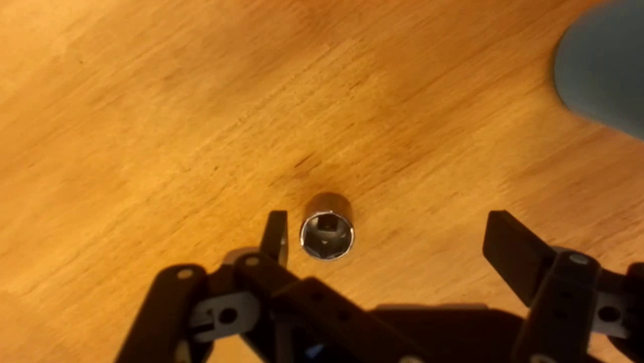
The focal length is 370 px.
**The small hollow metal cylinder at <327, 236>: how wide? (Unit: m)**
Something like 0.025 m.

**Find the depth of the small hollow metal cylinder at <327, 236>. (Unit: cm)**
Maybe 18.5 cm.

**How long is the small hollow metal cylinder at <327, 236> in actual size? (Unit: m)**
Roughly 0.036 m at its longest.

